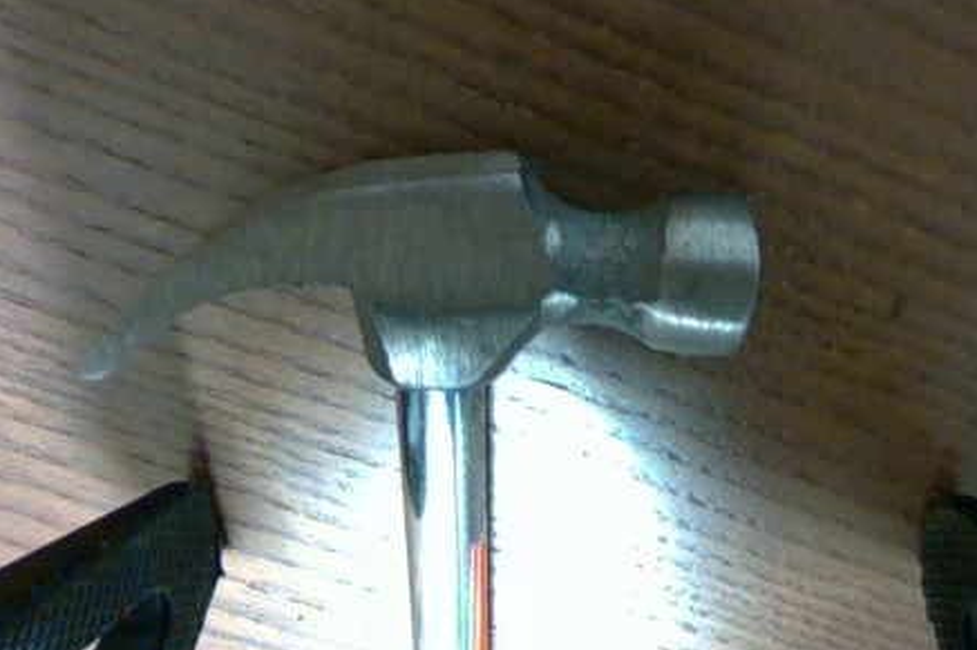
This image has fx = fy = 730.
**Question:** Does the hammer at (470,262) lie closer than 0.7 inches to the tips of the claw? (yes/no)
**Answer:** No

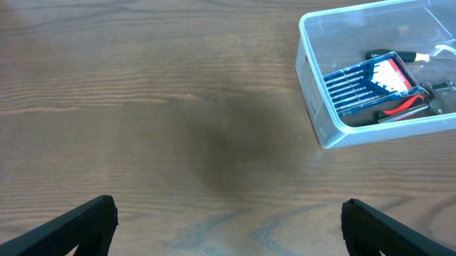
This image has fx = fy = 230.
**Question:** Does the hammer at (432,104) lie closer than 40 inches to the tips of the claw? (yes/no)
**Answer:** Yes

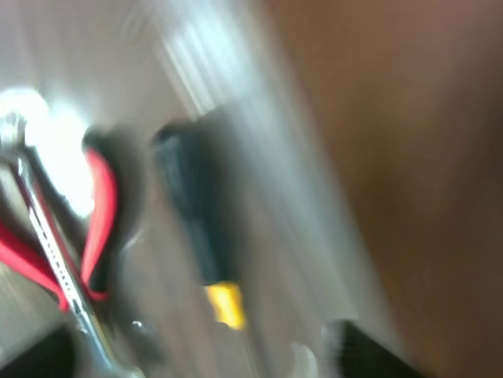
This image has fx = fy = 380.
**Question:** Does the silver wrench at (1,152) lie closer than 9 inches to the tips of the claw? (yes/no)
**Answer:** Yes

